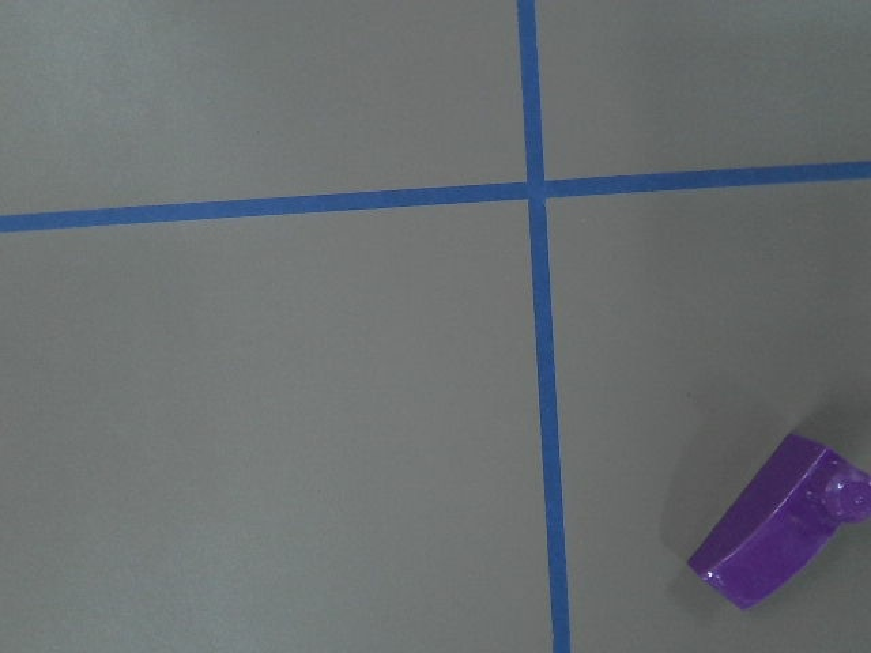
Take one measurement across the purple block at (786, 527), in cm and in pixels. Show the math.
Actual size ≈ 9.6 cm
Opposite edges: (728, 600), (843, 457)
Size in the image = √((843 - 728)² + (600 - 457)²) = 184 px
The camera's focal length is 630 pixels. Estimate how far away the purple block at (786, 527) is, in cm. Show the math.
Distance from the camera = focal length × actual size / size in the image = 630 × 9.6 / 184 = 32.9 cm
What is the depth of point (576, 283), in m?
0.360
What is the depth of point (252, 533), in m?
0.368
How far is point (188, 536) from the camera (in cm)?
36.9
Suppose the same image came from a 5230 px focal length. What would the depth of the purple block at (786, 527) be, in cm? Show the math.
Distance from the camera = focal length × actual size / size in the image = 5230 × 9.6 / 184 = 272.9 cm
